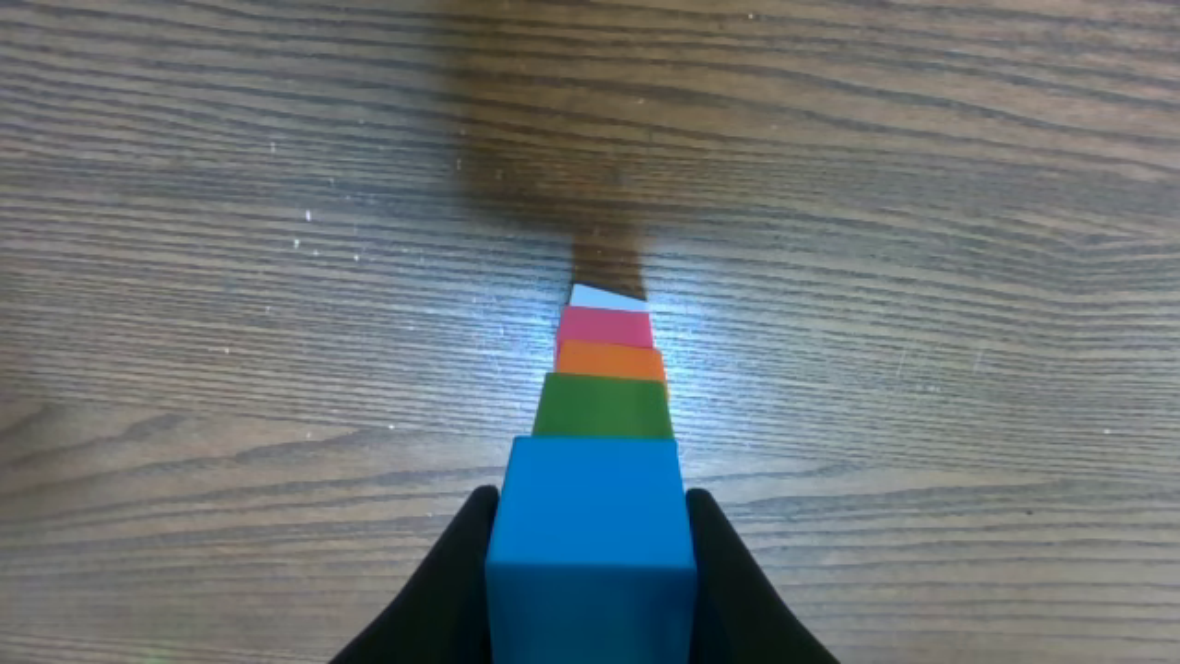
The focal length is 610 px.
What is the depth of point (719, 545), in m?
0.081
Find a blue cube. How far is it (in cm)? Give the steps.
Position in the image: (592, 563)
Endpoints: (489, 550), (692, 550)
Apparent size = 692 - 489 = 203 px
True size ≈ 2.6 cm
Distance from the camera = focal length · true size / apparent size = 610 · 2.6 / 203 = 7.8 cm
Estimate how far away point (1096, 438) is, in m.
0.216
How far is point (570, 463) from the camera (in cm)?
9.1
